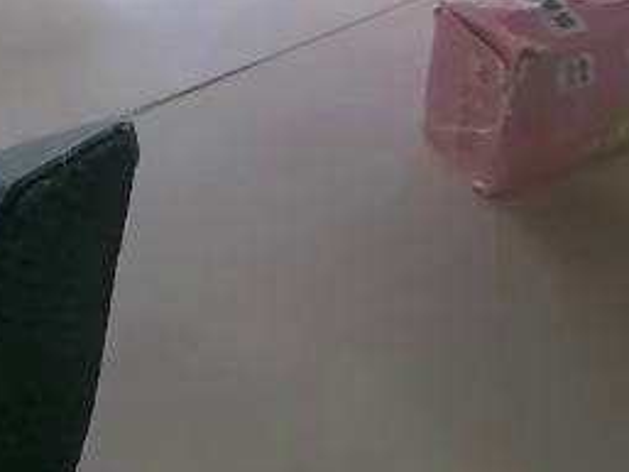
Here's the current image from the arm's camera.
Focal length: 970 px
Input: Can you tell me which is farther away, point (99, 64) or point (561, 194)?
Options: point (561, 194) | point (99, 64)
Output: point (99, 64)
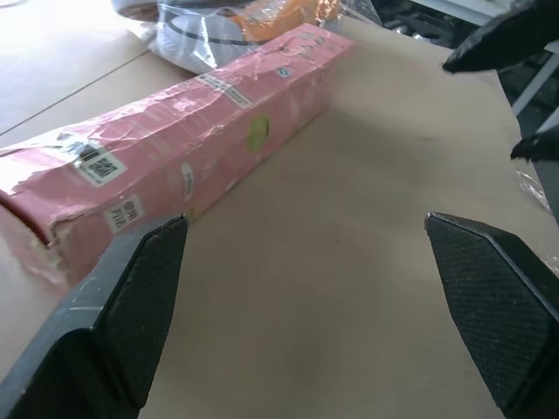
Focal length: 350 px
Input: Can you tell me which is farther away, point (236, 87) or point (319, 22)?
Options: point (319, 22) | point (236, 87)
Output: point (319, 22)
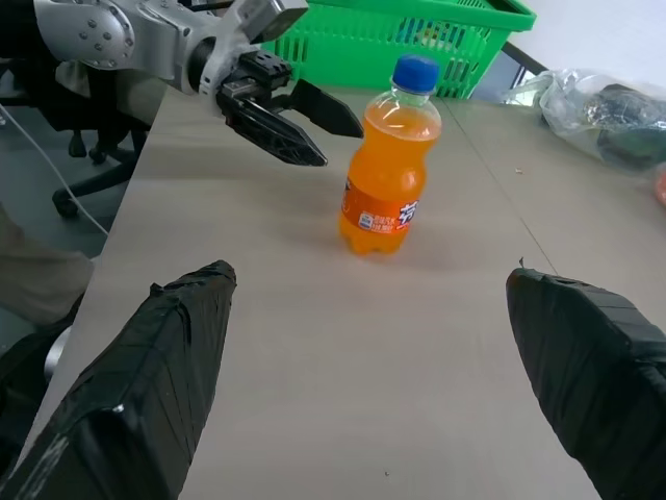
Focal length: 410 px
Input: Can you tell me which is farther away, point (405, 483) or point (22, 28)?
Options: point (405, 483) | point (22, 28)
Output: point (22, 28)
